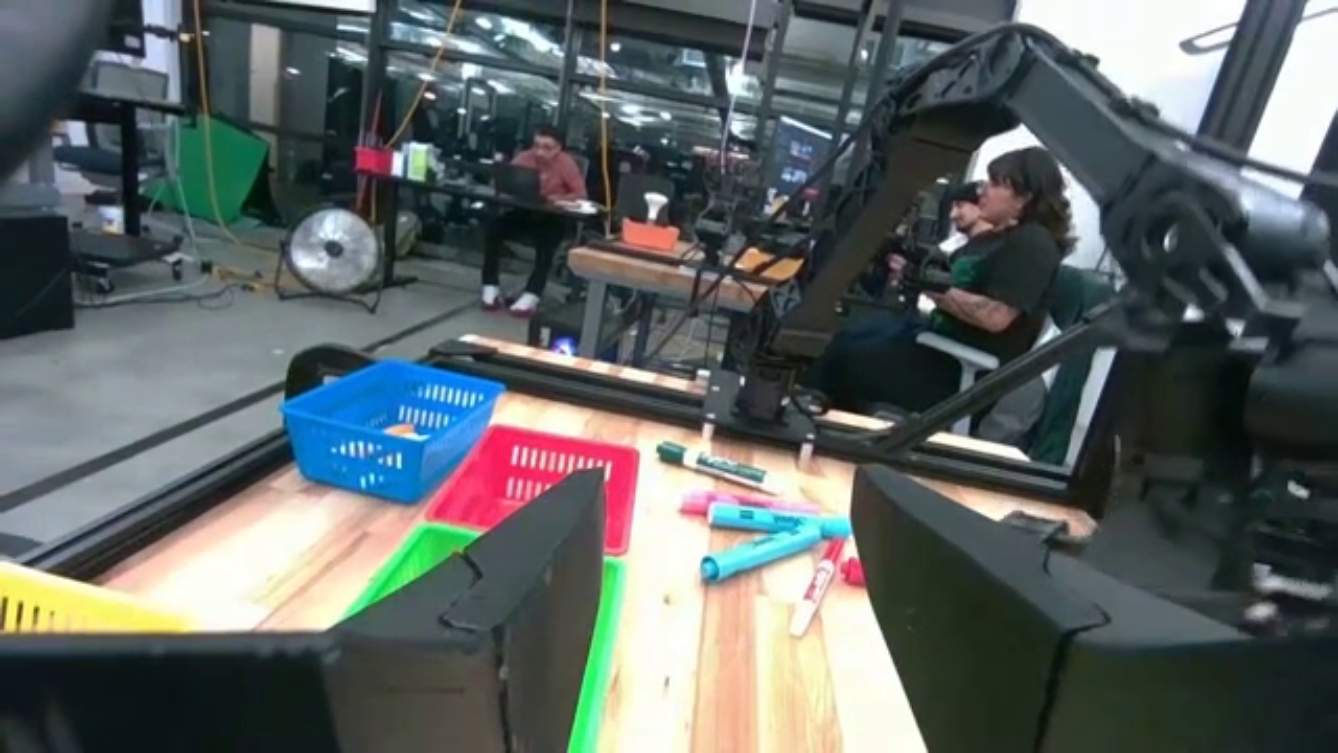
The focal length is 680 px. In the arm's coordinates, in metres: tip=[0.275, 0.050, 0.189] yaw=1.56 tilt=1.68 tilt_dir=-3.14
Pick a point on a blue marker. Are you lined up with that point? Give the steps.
Blue marker: at (774, 546)
Going straight down, the gripper lands: below the image
Offset right in the image: about 0.089 m
Offset up in the image: about 0.352 m
Image right, in the arm's axes = (cos(yaw), sin(yaw)) = (cos(1.56), sin(1.56)) = (0.011, 1.000)
Image up, in the arm's axes = (-sin(yaw), cos(yaw)) = (-1.000, 0.011)
Move = offset right * image right + offset up * image up = 0.089 * (0.011, 1.000) + 0.352 * (-1.000, 0.011) = (-0.351, 0.093) m
New position = tip + move = (0.275, 0.050) + (-0.351, 0.093) = (-0.076, 0.143) m
Length of the move = sqrt((-0.351)^2 + 0.093^2) = 0.363 m
Lined up (within 0.02 m)? 0.363 >= 0.02, so no
